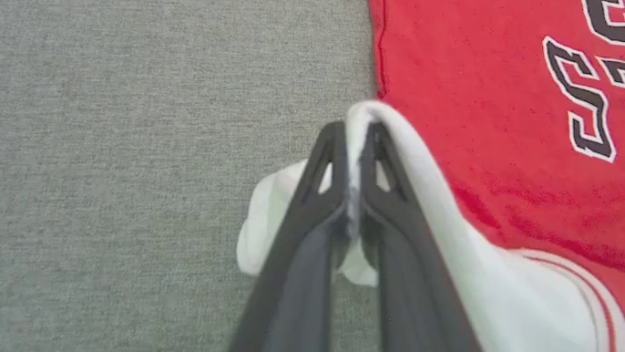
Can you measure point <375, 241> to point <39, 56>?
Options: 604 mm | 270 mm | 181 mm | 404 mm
181 mm
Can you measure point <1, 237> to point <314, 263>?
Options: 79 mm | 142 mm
142 mm
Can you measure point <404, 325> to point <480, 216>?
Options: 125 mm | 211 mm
125 mm
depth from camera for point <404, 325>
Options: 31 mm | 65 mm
65 mm
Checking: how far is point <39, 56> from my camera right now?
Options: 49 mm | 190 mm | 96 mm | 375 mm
190 mm
